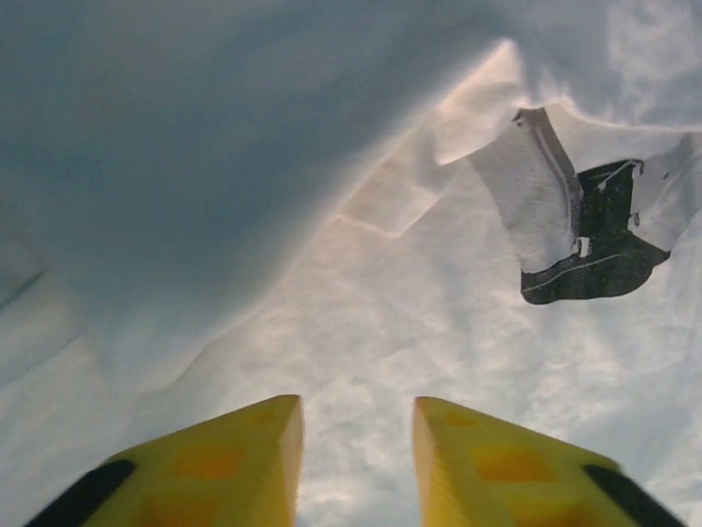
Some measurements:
What's the approach-axis offset to the label at pixel (584, 247) from the fingertips?
A: 3 inches B: 4 inches C: 1 inch D: 2 inches
B
Looking at the image, how far left or right of the fingertips is the label at pixel (584, 247)?
A: right 4 inches B: left 4 inches
A
